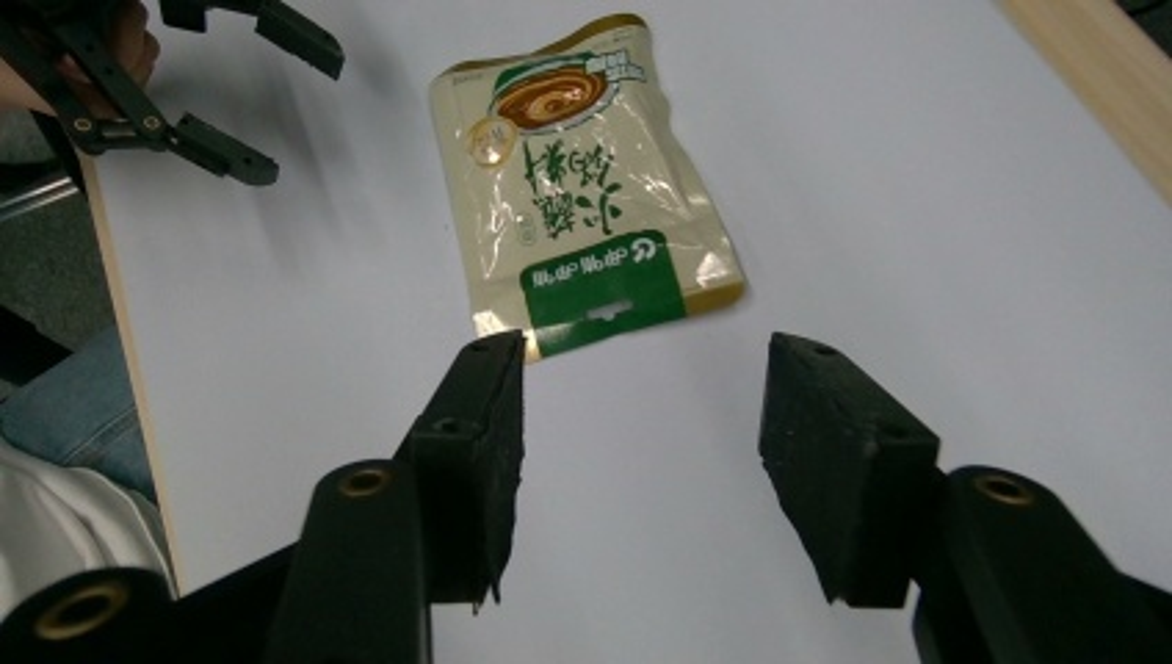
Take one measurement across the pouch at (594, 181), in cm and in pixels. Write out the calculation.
True span ≈ 12.7 cm
Edges: (453, 222), (687, 155)
Apparent span = √((687 - 453)² + (222 - 155)²) = 243 px
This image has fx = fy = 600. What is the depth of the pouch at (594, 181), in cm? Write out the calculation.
Depth = focal length × true span / apparent span = 600 × 12.7 / 243 = 31.4 cm
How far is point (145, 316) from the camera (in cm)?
31.5
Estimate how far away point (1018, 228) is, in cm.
29.4
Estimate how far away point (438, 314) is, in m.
0.301
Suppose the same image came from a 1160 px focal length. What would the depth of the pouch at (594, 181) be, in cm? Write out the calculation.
Depth = focal length × true span / apparent span = 1160 × 12.7 / 243 = 60.6 cm
